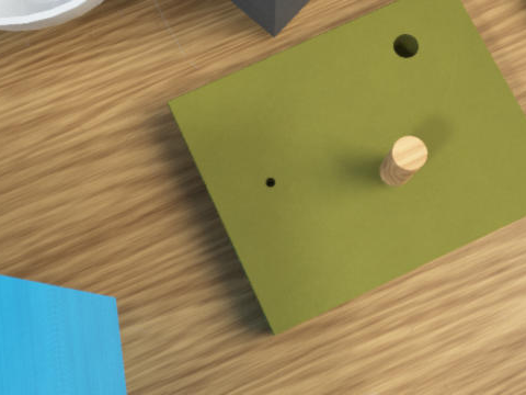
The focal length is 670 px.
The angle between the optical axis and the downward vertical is 11 deg.
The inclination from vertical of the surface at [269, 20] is 0 deg.
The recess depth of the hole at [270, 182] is 0.7 cm.
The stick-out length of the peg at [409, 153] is 2.9 cm.
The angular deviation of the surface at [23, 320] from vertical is 0 deg.
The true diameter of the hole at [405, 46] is 1.1 cm.
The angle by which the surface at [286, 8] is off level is 90 deg.
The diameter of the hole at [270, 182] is 0.4 cm.
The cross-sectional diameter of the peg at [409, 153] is 1.3 cm.
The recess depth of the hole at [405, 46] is 1.4 cm.
